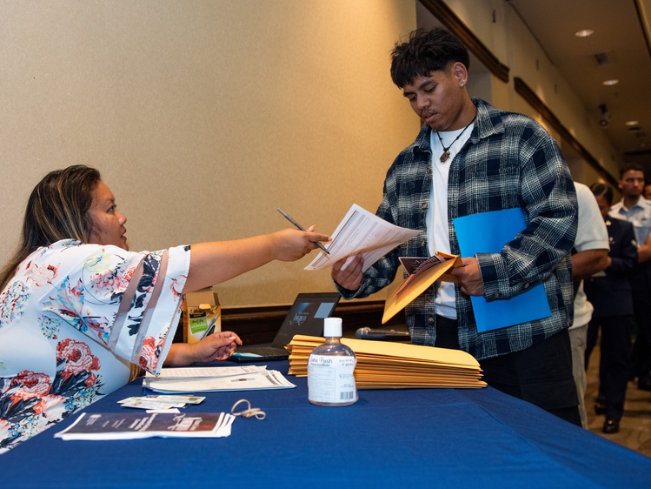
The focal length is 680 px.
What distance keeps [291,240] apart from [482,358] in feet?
1.99

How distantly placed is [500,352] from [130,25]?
1.63m

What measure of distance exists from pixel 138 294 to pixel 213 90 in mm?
1590

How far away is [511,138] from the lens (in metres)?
1.82

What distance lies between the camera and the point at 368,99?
13.1 ft

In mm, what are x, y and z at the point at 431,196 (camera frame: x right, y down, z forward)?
(301, -137, 1939)

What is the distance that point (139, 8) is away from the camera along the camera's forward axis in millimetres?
2353

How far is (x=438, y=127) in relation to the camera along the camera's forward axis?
198cm

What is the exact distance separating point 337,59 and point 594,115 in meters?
9.09

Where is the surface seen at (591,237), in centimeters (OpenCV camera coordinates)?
(117, -3, 304)

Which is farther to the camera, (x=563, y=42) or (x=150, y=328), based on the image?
(x=563, y=42)

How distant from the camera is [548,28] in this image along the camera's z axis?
746 cm

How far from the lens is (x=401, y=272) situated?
432cm

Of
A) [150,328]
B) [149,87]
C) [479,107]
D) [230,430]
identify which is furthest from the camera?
[149,87]

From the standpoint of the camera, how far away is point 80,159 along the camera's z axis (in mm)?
2070

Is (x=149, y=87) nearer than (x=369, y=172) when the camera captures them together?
Yes

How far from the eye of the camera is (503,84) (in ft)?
20.9

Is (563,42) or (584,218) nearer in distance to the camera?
(584,218)

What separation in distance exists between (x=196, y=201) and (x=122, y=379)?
1197mm

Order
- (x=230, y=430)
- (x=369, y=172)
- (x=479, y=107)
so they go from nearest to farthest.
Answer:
(x=230, y=430) < (x=479, y=107) < (x=369, y=172)

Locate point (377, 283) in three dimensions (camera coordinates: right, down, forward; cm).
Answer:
(15, 11, 200)

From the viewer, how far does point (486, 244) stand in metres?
1.76

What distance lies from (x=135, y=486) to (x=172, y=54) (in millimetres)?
2051
